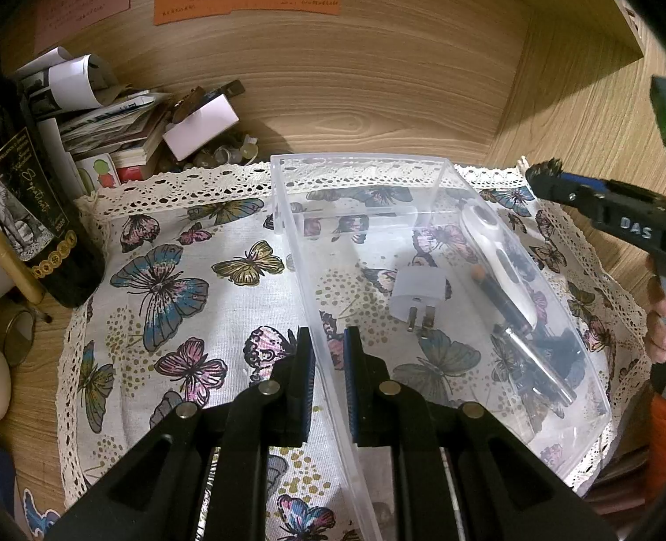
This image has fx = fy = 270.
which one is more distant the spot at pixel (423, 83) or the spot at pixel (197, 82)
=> spot at pixel (423, 83)
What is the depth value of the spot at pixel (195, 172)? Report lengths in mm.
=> 209
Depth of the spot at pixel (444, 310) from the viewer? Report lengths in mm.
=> 207
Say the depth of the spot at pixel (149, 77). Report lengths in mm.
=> 190
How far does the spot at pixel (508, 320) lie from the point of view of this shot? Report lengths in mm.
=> 204
